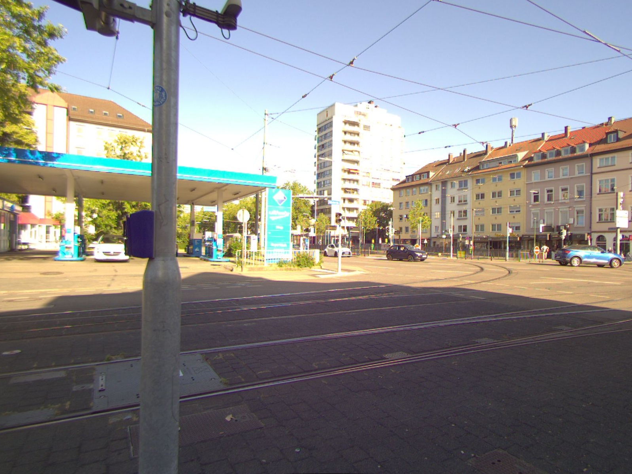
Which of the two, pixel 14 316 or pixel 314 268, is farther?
pixel 314 268

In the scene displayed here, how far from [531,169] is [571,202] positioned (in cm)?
845

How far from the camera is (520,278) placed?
14.6 metres

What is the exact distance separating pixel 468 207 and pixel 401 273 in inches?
2384

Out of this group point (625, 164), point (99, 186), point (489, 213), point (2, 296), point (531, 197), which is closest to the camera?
point (2, 296)

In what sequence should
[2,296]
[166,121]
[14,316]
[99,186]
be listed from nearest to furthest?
[166,121] → [14,316] → [2,296] → [99,186]

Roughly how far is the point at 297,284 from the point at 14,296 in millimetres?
7226

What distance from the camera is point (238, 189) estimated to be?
27.9 meters

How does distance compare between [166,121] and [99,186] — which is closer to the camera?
[166,121]

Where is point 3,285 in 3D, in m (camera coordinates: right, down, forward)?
(-9.37, 1.40, 12.07)

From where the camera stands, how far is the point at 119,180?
969 inches

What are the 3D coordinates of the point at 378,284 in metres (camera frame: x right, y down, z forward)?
(1.97, 1.43, 12.20)

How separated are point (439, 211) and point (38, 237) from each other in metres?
65.6

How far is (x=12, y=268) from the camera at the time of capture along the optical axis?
15.9 metres

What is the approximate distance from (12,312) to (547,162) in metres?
67.2

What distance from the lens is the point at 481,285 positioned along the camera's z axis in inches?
479

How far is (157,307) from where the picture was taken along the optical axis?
306 inches

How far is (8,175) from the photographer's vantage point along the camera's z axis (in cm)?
2393

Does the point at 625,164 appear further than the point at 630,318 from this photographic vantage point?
Yes

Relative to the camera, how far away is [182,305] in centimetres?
792

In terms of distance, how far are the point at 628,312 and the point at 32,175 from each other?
92.0 feet

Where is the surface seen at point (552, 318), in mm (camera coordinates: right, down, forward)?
(4264, 1426, 6841)

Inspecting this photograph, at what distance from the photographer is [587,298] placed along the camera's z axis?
9.70m
